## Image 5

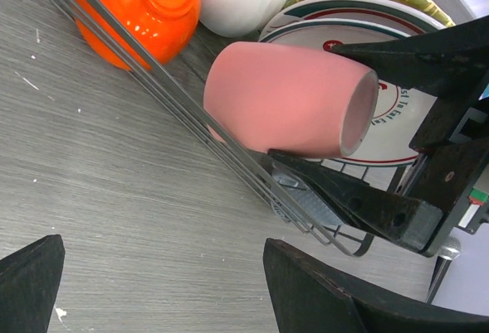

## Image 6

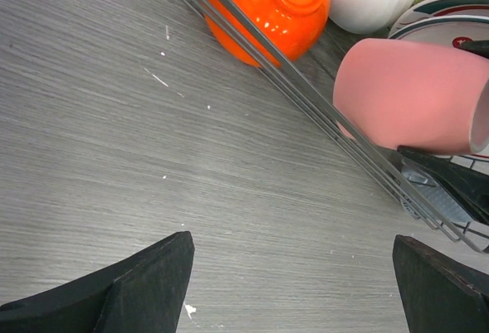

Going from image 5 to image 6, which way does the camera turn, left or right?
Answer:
left
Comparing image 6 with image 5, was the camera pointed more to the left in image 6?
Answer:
yes
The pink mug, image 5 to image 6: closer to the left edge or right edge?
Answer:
right edge
